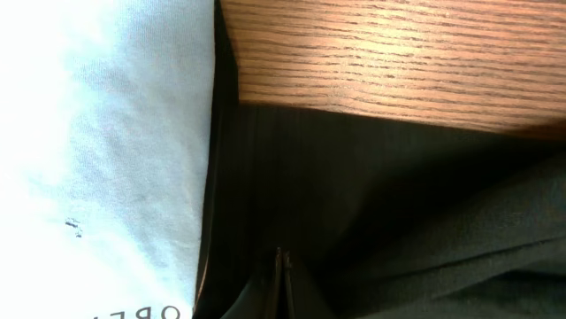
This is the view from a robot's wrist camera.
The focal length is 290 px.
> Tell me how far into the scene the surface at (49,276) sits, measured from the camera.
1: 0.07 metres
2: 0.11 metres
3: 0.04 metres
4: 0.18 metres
4: 0.18 metres
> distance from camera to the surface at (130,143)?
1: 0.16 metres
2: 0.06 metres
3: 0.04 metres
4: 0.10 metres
1: 0.16 metres
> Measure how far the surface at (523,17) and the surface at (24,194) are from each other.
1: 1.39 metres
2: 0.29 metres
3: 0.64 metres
2: 0.29 metres
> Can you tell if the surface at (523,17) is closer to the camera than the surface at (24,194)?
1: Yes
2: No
1: Yes
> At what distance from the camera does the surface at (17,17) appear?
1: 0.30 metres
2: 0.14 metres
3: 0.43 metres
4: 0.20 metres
2: 0.14 metres
